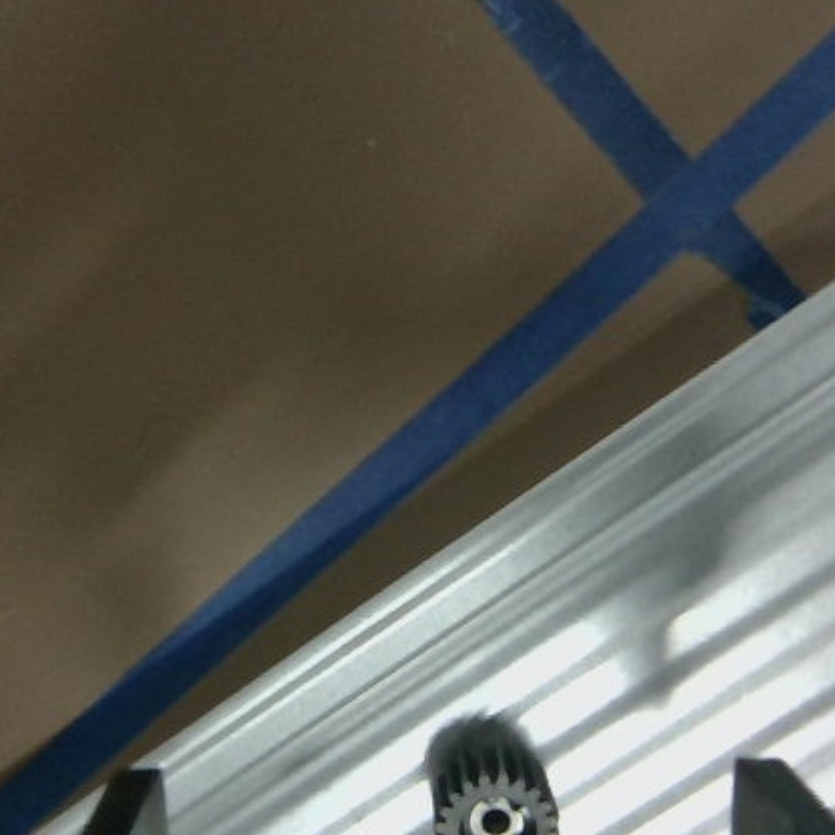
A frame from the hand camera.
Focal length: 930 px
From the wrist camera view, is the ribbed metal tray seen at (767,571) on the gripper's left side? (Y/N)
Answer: N
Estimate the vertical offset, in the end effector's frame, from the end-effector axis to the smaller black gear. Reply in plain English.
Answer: Relative to where the jaws point in the wrist view, the smaller black gear is 0.5 cm down.
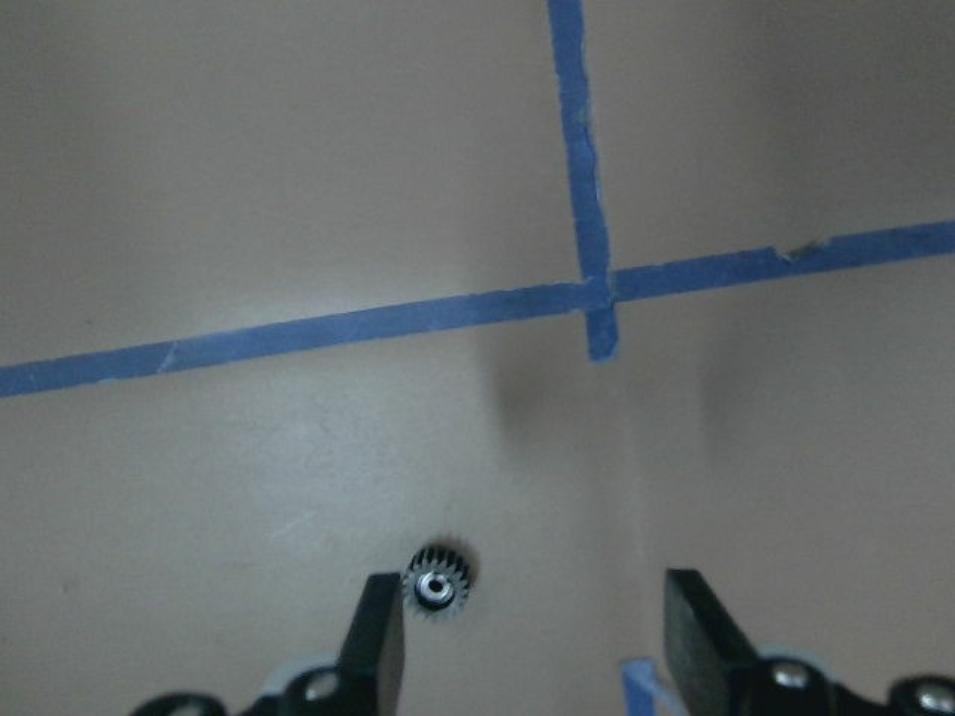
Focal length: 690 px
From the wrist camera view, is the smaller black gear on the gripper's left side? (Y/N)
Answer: Y
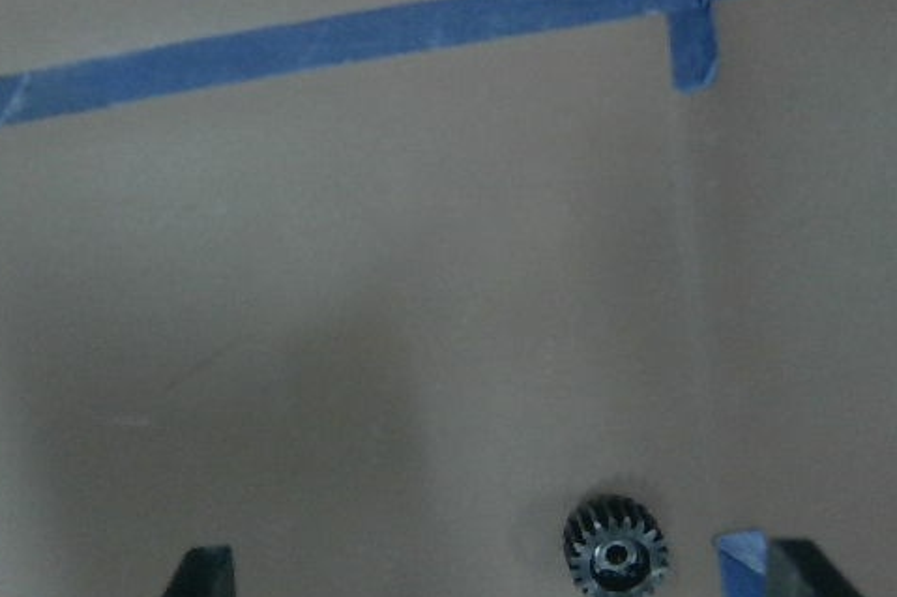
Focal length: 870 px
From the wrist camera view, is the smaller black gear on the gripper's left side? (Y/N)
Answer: N
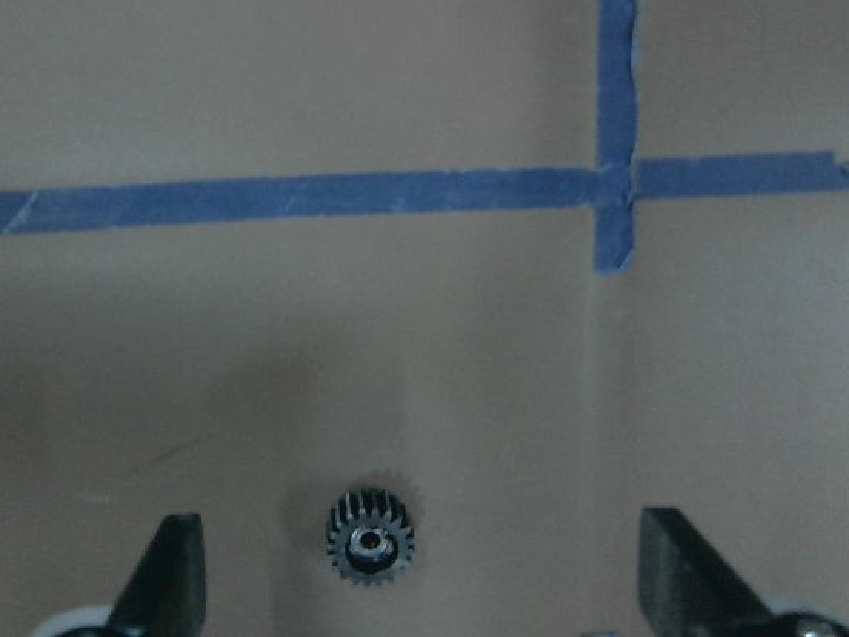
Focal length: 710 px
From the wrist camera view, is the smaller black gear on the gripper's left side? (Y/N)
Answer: Y
